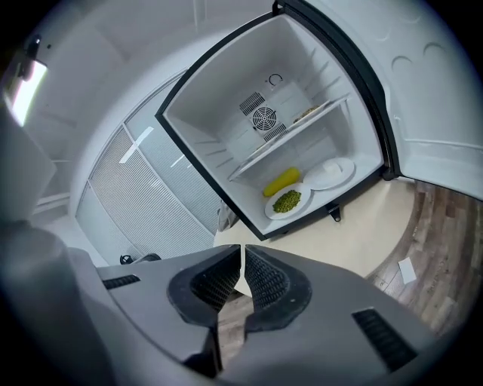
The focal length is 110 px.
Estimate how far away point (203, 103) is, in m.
0.27
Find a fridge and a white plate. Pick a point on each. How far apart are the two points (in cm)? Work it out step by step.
Fridge: at (242, 110), depth ≈ 35.8 cm
White plate: at (297, 187), depth ≈ 33.7 cm
Gap across the image ≈ 32.6 cm
Depth gap = 35.8 - 33.7 = 2.1 cm
Total distance = sqrt(gap across the image^2 + depth gap^2) = sqrt(32.6^2 + 2.1^2) = 32.7 cm
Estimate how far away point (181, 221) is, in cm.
130.4
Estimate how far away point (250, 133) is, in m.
0.39
